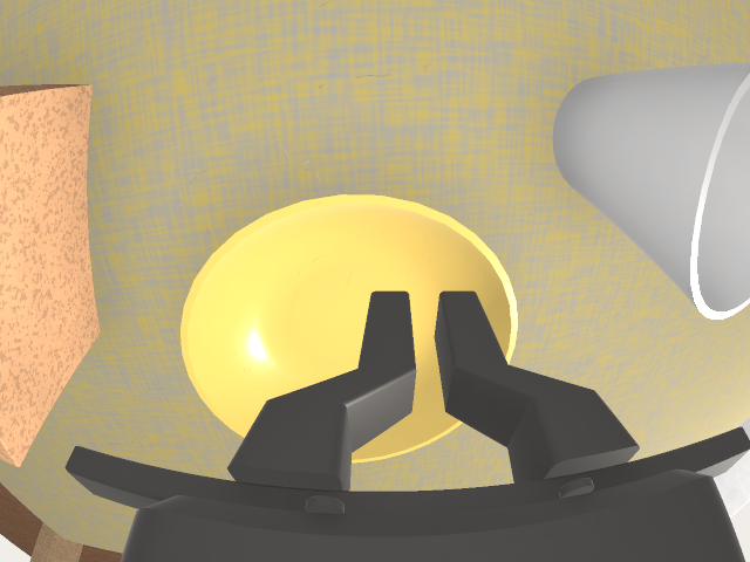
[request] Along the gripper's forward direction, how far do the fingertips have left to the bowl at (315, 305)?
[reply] 0.059 metres
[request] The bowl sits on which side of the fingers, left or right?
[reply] left
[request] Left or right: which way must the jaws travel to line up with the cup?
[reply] right
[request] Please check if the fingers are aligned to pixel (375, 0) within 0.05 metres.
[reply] no
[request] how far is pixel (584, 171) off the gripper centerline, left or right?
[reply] 0.067 metres to the right
